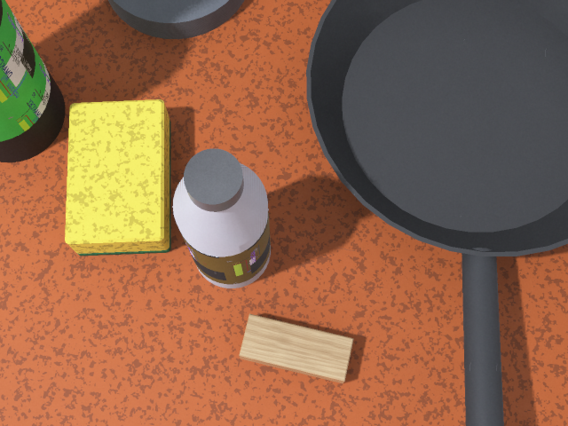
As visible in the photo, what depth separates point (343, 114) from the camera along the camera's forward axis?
1.915ft

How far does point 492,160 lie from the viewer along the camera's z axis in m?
0.574

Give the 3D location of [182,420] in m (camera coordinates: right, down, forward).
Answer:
(-0.066, 0.136, 0.527)

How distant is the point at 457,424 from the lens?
52.7 cm

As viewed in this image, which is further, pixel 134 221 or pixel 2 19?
pixel 134 221

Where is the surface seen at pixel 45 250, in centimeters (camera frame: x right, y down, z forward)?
(-16.6, 2.6, 55.9)

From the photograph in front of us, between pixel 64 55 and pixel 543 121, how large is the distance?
354 millimetres

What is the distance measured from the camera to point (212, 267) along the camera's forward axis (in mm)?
493

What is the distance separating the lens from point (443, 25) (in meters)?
0.604

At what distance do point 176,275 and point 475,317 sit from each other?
0.200 m

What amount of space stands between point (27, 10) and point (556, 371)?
1.515 ft

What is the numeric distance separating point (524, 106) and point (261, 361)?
0.262 m

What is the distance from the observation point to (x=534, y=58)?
0.596 meters

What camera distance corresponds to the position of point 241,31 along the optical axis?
607 millimetres

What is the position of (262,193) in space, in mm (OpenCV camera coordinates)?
(-12, -11, 449)

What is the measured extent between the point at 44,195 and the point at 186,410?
0.597ft

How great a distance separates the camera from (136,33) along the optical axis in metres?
0.607

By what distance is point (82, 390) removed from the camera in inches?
20.96

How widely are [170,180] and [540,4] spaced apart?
0.988 feet
